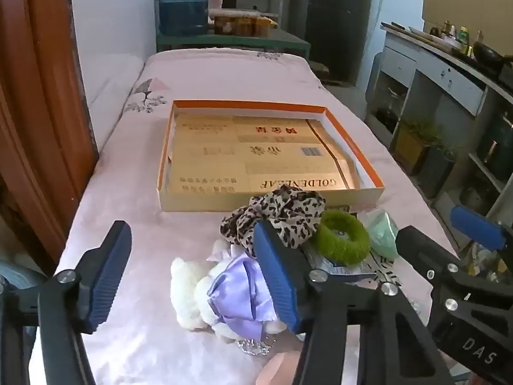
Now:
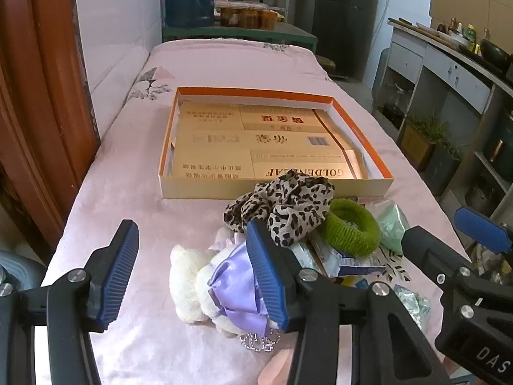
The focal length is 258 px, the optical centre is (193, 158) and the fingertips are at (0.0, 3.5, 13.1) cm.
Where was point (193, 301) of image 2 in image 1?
[193, 309]
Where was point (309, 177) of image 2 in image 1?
[301, 191]
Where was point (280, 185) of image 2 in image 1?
[274, 199]
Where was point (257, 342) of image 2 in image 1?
[254, 346]
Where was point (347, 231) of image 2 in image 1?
[338, 241]
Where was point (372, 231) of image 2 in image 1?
[362, 240]
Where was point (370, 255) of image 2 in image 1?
[361, 262]
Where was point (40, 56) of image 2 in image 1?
[39, 73]
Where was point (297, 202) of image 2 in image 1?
[290, 216]
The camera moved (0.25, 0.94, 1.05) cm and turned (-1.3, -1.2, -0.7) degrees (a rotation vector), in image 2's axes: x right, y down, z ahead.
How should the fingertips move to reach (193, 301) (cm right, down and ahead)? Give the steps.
Match in image 1: (193, 309)
Lens distortion: too large to triangulate
Depth by eye ≈ 17.3 cm
Right of the camera ≈ 0.0 cm
Down from the camera ≈ 10.8 cm
Offset = (right, down, depth) − fingertips = (0.0, 10.8, 17.3) − (0.0, 3.5, 13.1) = (0.0, 7.3, 4.2) cm
Is that point where the fingertips would close? no
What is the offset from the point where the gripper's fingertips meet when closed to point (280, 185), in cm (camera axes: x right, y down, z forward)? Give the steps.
Match in image 1: (274, 199)
Lens distortion: small
Without the rotation = (274, 199) rotated by (1.3, 1.2, 0.7) degrees = (279, 194)
Parallax in y = 194 − 185 = 9 px, too small to triangulate
Depth by eye ≈ 20.9 cm
Right of the camera ≈ 7.4 cm
Down from the camera ≈ 2.3 cm
Offset = (right, down, depth) − fingertips = (7.4, 2.3, 20.9) − (0.0, 3.5, 13.1) = (7.4, -1.2, 7.8) cm
Is that point where the fingertips would close? no
